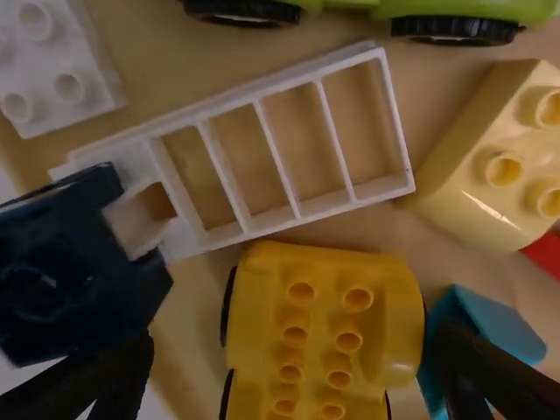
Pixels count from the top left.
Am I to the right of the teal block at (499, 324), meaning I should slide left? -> no
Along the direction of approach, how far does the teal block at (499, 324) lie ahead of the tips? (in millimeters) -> 13 millimeters
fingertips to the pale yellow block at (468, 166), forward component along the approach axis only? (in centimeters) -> 1.2 centimeters
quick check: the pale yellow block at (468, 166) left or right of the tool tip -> right
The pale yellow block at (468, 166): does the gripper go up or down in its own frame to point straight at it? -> up
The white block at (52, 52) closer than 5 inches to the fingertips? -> yes
